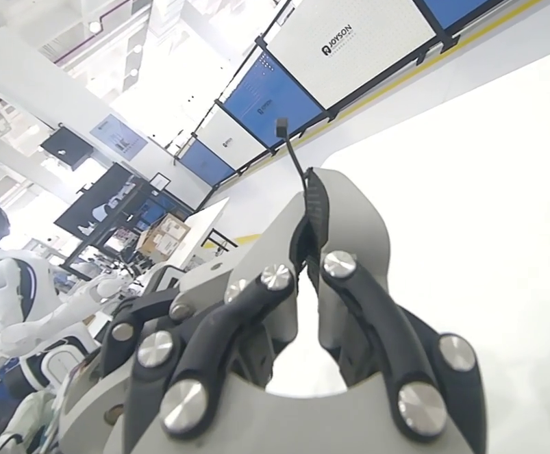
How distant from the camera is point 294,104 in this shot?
3.085 metres

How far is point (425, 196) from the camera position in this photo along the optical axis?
0.361 m

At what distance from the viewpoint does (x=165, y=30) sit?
6.141m

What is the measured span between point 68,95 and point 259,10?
3.852 m

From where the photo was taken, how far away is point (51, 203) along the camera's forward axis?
5.764 metres

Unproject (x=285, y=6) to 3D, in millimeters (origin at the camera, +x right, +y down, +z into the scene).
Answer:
(106, -1799, 2327)

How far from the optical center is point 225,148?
425.3 centimetres

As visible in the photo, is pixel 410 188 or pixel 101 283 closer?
pixel 410 188

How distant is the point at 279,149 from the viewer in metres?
3.671

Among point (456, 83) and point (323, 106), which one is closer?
point (456, 83)

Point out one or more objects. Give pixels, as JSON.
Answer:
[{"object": "black zip tie", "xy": [288, 145]}]

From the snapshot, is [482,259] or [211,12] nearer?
[482,259]

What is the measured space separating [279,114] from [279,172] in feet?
2.368

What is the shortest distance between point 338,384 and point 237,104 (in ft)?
11.883

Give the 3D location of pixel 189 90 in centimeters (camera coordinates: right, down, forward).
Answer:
(-158.4, -270.3, 601.0)

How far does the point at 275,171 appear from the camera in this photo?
3.240 meters

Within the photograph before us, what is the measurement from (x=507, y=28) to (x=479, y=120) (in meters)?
1.788

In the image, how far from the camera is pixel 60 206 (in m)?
5.732
